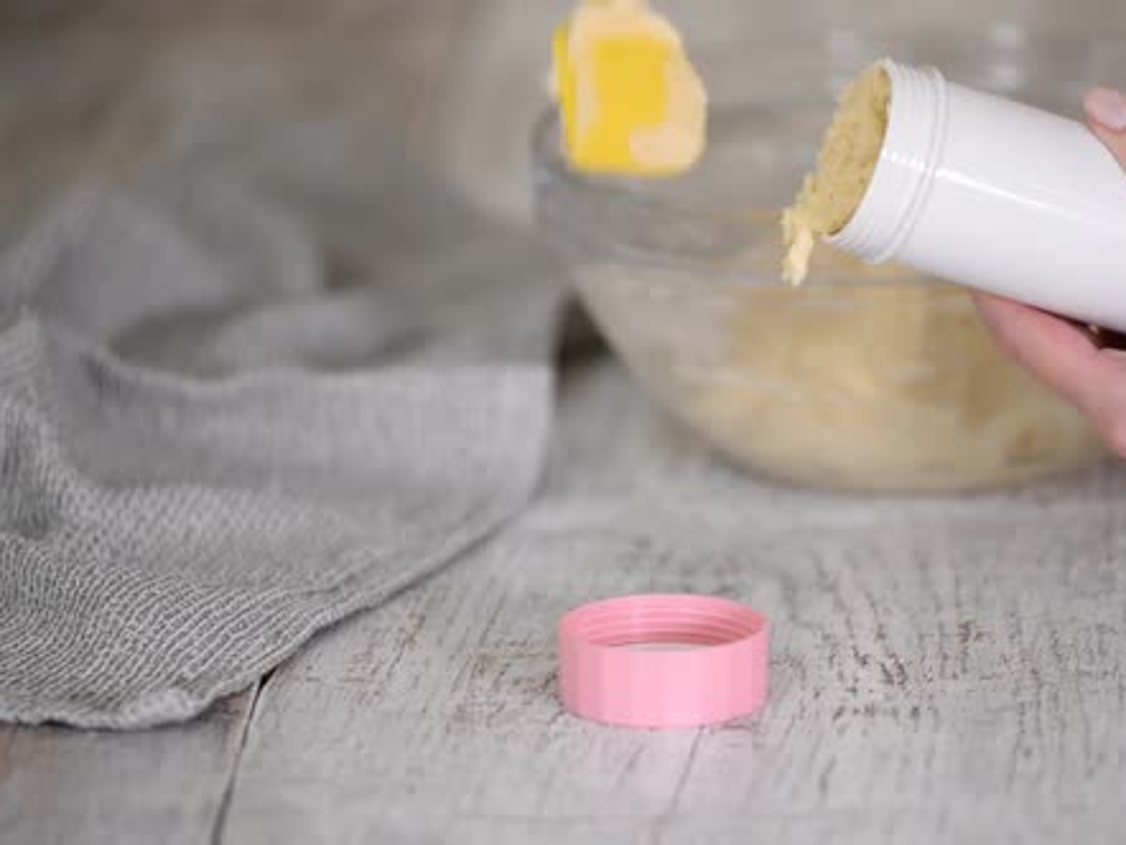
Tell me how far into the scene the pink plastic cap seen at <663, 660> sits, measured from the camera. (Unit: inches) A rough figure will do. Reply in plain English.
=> The pink plastic cap seen at <663, 660> has a depth from the camera of 35 in.
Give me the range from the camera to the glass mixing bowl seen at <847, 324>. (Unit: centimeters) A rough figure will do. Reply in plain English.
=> In this image, the depth of the glass mixing bowl seen at <847, 324> is roughly 104 cm.
